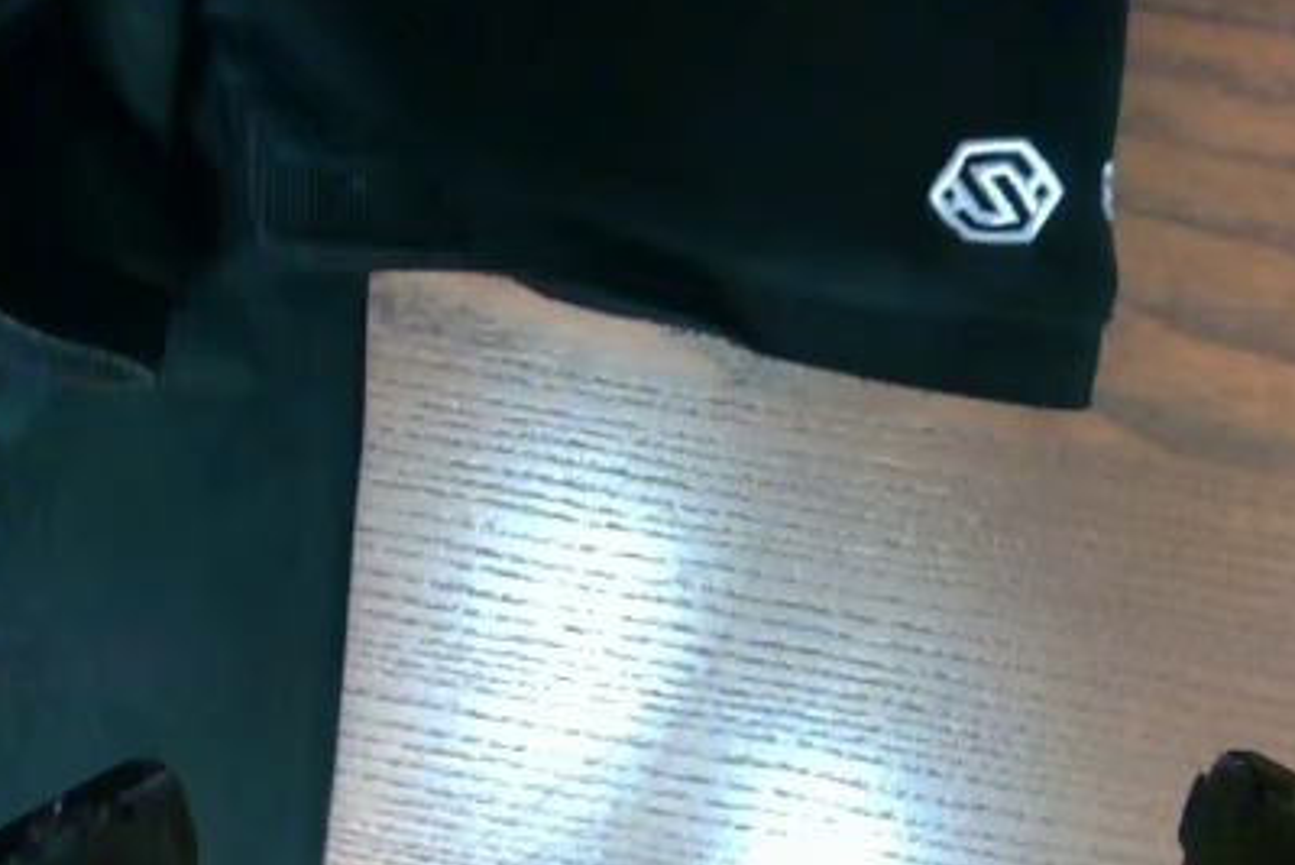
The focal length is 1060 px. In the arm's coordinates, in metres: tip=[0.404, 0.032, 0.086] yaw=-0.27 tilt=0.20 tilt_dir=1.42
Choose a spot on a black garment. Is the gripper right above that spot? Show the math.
Black garment: at (76, 98)
Spot straight below the gripper: (698, 495)
Error right in the image ≈ -0.080 m
Error up in the image ≈ 0.065 m
Image right, in the arm's axes = (cos(yaw), sin(yaw)) = (cos(-0.27), sin(-0.27)) = (0.964, -0.267)
Image up, in the arm's axes = (-sin(yaw), cos(yaw)) = (0.267, 0.964)
Move = error right · image right + error up · image up = -0.080 · (0.964, -0.267) + 0.065 · (0.267, 0.964) = (-0.060, 0.084) m
Goal = tip + move = (0.404, 0.032) + (-0.060, 0.084) = (0.344, 0.116) m
Length of the move = √((-0.060)² + 0.084²) = 0.103 m
Lined up (within 0.02 m)? 0.103 ≥ 0.02, so no
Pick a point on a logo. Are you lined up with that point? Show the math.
Logo: at (995, 196)
Spot straight below the gripper: (698, 495)
Error right in the image ≈ 0.045 m
Error up in the image ≈ 0.054 m
Image right, in the arm's axes = (cos(yaw), sin(yaw)) = (cos(-0.27), sin(-0.27)) = (0.964, -0.267)
Image up, in the arm's axes = (-sin(yaw), cos(yaw)) = (0.267, 0.964)
Move = error right · image right + error up · image up = 0.045 · (0.964, -0.267) + 0.054 · (0.267, 0.964) = (0.058, 0.040) m
Goal = tip + move = (0.404, 0.032) + (0.058, 0.040) = (0.462, 0.072) m
Length of the move = √(0.058² + 0.040²) = 0.070 m
Lined up (within 0.02 m)? 0.070 ≥ 0.02, so no
